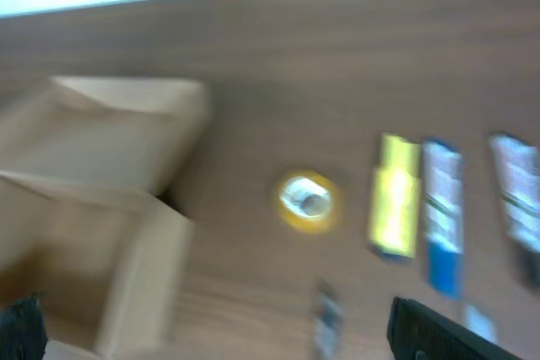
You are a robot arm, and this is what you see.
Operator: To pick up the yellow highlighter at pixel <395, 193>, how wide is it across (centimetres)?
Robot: 4.0 cm
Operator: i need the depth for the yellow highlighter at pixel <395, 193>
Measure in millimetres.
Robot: 336 mm
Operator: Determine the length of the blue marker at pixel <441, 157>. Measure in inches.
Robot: 5.7 in
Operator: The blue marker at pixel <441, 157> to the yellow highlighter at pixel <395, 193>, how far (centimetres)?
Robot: 6.0 cm
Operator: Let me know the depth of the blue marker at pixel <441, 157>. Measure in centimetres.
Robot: 34.3 cm
